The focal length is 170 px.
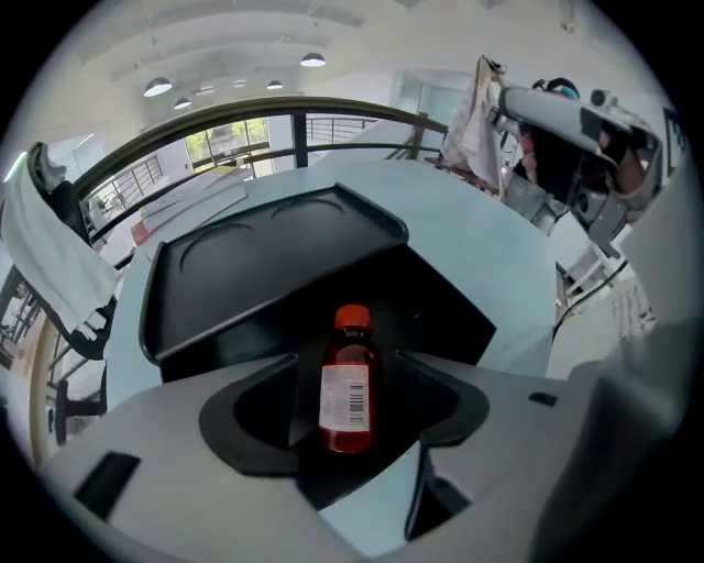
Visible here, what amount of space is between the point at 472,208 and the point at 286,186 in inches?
21.48

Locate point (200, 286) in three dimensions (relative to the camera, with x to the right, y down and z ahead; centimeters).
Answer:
(-12.6, 0.8, 11.1)

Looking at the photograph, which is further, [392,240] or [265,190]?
[265,190]

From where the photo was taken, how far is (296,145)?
1.981ft

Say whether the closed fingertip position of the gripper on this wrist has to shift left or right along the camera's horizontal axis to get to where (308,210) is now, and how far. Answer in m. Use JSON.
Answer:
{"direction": "left", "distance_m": 0.058}

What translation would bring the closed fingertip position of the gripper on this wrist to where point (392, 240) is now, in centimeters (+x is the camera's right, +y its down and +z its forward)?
(3.0, -8.8, 4.1)

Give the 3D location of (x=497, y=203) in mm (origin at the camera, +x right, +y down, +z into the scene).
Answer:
(571, -286, 490)

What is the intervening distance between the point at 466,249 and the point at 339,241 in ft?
0.88

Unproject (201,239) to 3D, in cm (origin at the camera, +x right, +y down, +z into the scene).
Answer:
(-17.1, -4.4, 14.9)

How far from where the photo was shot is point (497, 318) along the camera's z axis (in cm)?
18.4

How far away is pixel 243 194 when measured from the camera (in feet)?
1.13

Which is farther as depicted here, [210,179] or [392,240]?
[210,179]

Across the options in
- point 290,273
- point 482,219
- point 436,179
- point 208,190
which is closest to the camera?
point 290,273

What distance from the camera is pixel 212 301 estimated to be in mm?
103

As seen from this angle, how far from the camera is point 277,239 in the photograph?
14.9 centimetres

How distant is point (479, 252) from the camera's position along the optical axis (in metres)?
0.28

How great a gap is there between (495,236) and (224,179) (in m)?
0.64

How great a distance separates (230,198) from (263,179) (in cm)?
17.9

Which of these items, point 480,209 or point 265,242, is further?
point 480,209

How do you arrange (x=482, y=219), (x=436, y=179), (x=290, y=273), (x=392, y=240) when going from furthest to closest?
(x=436, y=179) → (x=482, y=219) → (x=392, y=240) → (x=290, y=273)

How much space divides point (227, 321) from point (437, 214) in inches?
16.84

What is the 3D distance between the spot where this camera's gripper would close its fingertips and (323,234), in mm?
109

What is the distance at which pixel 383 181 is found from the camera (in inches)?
18.37

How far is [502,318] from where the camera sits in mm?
184

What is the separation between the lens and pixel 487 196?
20.75 inches

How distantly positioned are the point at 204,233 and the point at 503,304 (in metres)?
0.42
